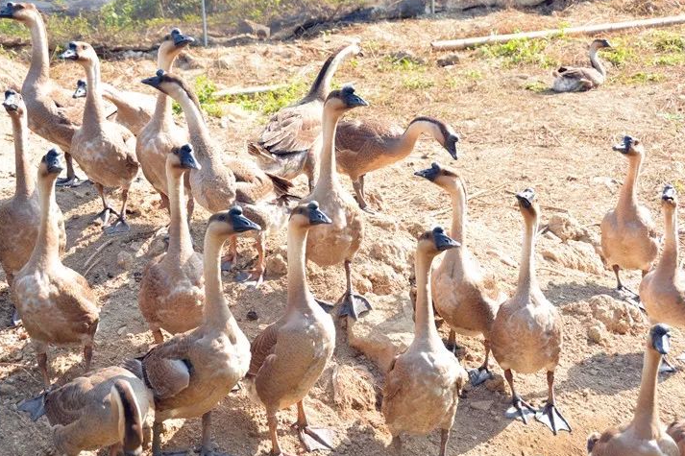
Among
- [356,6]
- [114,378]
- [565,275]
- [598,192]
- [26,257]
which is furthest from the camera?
[356,6]

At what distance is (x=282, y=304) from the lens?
7.93 m

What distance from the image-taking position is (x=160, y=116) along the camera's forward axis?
8908 mm

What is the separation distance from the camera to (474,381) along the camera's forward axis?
7528 mm

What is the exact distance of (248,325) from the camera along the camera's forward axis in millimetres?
7686

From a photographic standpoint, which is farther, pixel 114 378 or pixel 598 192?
pixel 598 192

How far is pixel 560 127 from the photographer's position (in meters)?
12.7

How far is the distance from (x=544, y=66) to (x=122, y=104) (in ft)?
25.1

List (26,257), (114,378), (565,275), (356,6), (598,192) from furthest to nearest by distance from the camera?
1. (356,6)
2. (598,192)
3. (565,275)
4. (26,257)
5. (114,378)

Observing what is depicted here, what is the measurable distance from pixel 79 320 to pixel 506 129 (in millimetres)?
7616

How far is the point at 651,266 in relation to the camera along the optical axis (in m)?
9.12

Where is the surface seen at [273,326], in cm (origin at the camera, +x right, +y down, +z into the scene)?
(-50, 71, 643)

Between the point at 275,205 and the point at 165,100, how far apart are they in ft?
5.03

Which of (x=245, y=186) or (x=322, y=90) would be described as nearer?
(x=245, y=186)

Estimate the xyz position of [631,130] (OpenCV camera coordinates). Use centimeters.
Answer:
(403, -136, 1247)

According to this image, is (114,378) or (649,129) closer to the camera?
(114,378)

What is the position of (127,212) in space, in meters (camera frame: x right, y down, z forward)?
(-2.31, -0.17, 9.58)

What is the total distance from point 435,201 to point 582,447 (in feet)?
13.0

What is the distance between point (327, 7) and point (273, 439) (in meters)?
12.2

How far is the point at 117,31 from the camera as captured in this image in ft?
51.1

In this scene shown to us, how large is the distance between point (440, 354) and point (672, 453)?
5.55 ft

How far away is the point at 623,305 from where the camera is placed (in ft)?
28.1

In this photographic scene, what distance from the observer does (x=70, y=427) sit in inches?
228
